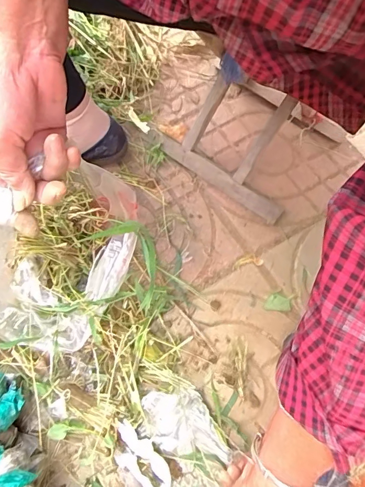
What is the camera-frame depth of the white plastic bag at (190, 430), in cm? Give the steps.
Edge pixels: (138, 429), (218, 430)
True size across the view ≈ 10.9 cm
Size in pixels = √((218 − 138)² + (430 − 429)²) = 80 px
Focal length ≈ 370 px
Distance from the camera = focal length × true size / size in pixels = 370 × 10.9 / 80 = 50.4 cm
